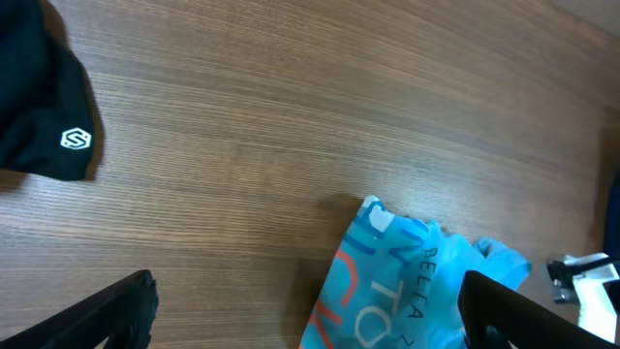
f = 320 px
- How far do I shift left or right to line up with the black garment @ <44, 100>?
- Left by 19.9 cm.
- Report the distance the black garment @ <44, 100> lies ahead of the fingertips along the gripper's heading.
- 16.2 cm.
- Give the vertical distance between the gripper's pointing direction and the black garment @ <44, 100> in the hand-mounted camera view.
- Up by 2.0 cm.
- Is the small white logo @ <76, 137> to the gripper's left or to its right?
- Left.
